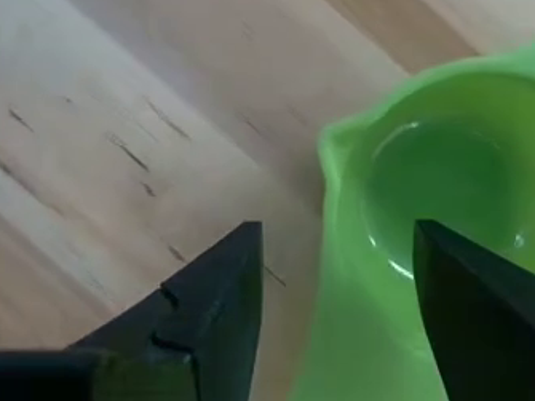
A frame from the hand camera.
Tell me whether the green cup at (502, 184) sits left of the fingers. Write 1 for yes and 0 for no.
0
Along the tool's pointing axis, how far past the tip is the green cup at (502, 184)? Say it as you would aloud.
One inch
